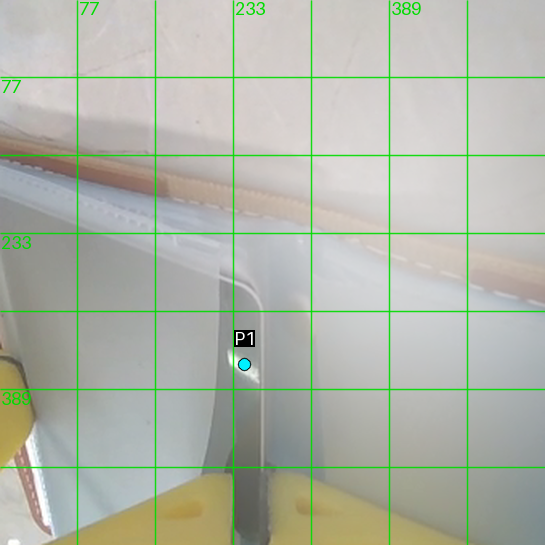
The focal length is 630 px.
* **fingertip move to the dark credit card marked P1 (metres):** 0.001 to the left, 0.023 up, 0.004 forward
